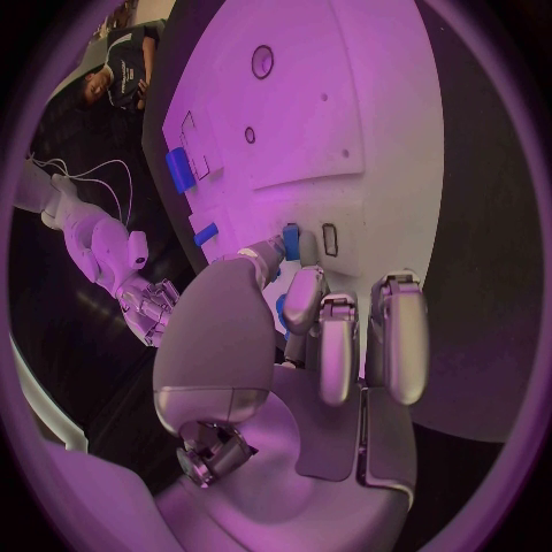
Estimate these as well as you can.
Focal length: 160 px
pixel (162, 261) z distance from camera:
91.1 centimeters
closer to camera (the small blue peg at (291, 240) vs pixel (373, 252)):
pixel (373, 252)
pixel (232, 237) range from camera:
23.1 centimeters
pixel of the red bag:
not in this picture
